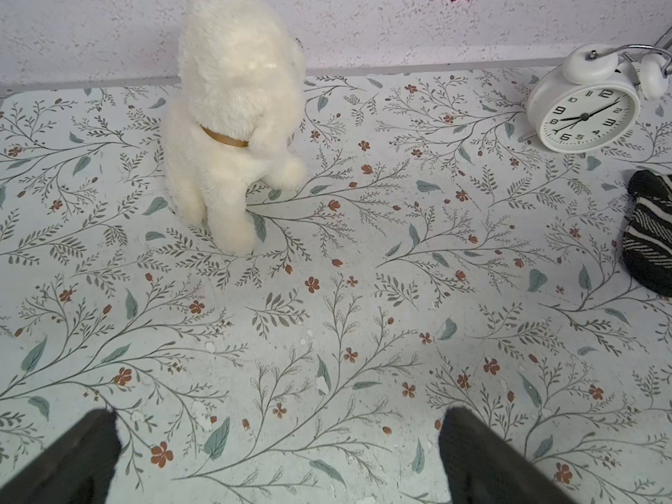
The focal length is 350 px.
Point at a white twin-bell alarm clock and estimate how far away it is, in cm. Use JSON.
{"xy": [585, 100], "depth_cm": 43.4}
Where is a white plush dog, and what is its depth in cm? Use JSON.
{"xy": [230, 124], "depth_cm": 28.6}
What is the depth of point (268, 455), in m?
0.310
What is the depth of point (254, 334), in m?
0.358
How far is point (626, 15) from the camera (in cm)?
58.4
